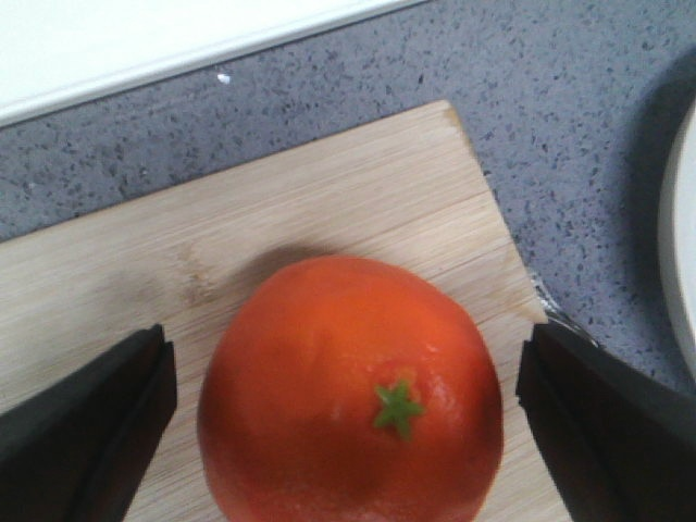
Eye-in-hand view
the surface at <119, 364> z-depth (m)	0.086
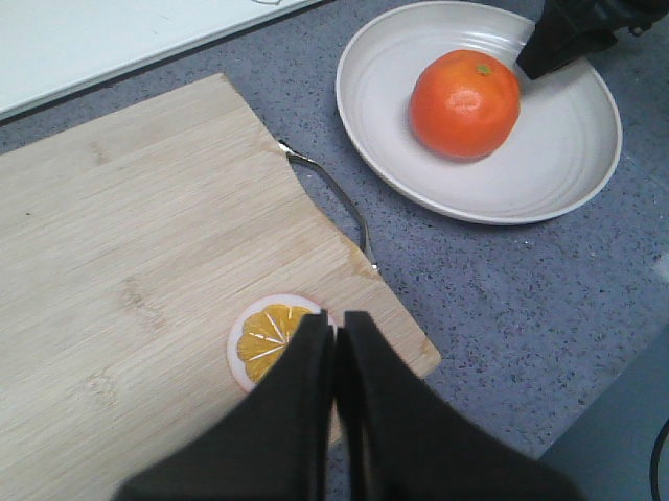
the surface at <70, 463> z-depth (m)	0.229
